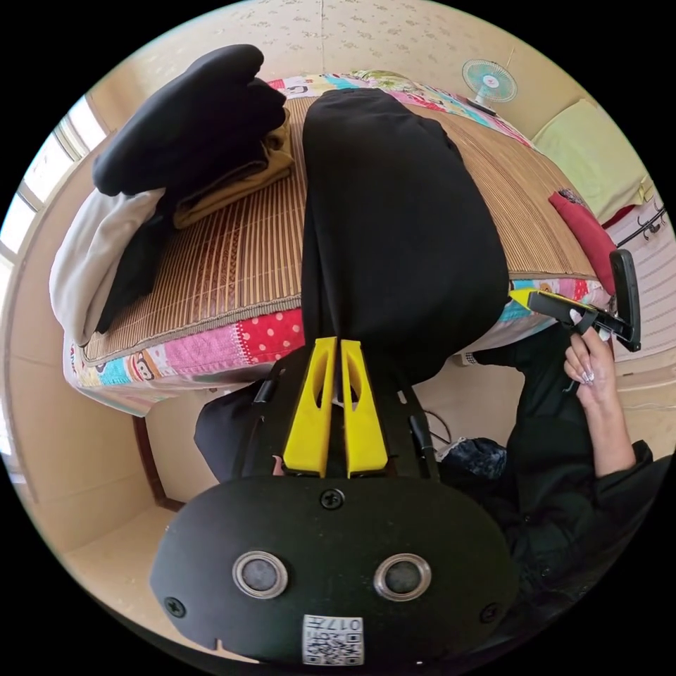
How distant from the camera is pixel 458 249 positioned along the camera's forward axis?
0.218 m

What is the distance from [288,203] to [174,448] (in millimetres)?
1452

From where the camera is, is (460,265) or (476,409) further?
(476,409)

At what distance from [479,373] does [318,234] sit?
103.6 centimetres

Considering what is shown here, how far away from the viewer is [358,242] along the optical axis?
216 mm

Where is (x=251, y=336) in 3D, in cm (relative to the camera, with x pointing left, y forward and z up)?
(10.7, 22.1, 1.0)

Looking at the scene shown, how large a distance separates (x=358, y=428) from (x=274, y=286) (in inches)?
7.84

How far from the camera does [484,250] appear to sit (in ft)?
0.717

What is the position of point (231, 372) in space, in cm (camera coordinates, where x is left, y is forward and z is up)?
(16.7, 27.4, -4.1)

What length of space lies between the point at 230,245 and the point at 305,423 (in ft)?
0.934

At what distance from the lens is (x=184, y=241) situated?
25.4 centimetres

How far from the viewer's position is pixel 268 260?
230 mm

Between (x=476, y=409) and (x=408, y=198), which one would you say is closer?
(x=408, y=198)

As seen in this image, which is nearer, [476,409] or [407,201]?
[407,201]

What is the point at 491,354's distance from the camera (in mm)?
583

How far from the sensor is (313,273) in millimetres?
202

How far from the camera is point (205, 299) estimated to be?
22.2 cm

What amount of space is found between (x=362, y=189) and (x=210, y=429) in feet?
1.328

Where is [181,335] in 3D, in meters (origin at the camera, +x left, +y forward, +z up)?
(0.211, 0.211, 0.013)

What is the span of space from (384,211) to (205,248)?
0.272 m

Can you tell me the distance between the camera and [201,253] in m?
0.243
